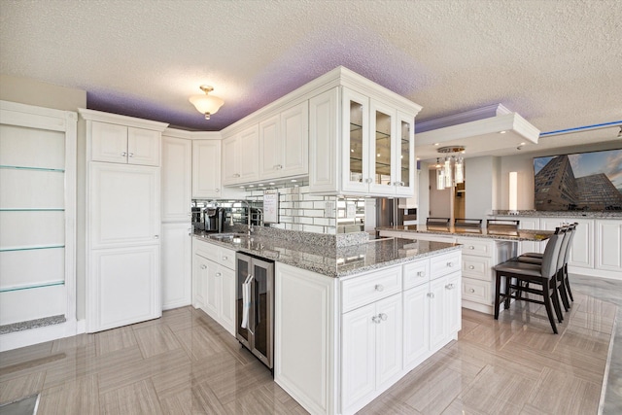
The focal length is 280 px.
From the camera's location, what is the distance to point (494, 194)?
21.0 feet

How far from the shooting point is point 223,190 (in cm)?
375

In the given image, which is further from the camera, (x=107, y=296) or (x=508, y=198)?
(x=508, y=198)

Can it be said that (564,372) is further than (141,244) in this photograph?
No

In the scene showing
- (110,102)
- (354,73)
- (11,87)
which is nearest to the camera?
(354,73)

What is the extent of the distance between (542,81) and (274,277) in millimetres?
3065

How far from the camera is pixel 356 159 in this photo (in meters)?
2.24

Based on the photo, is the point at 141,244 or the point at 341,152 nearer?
the point at 341,152

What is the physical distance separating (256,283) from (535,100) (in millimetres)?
3603

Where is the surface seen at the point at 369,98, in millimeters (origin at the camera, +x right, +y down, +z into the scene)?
(477, -883, 2305)

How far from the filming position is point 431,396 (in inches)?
73.7

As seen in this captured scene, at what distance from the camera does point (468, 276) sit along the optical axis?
11.1ft

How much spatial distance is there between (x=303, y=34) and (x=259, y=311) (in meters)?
2.04

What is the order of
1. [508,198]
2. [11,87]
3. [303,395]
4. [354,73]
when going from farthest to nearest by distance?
[508,198] > [11,87] > [354,73] > [303,395]

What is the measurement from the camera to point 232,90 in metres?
2.90

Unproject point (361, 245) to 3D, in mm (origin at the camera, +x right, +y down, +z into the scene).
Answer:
(459, 347, 2605)

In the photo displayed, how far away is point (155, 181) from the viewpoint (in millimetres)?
3178

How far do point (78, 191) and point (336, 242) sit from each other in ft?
8.64

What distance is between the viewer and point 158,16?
1776mm

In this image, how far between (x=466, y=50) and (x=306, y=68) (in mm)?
1260

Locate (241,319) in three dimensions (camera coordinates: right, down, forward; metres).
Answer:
(-0.60, 0.97, 2.47)

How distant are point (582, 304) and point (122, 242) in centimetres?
548

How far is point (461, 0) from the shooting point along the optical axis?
165cm
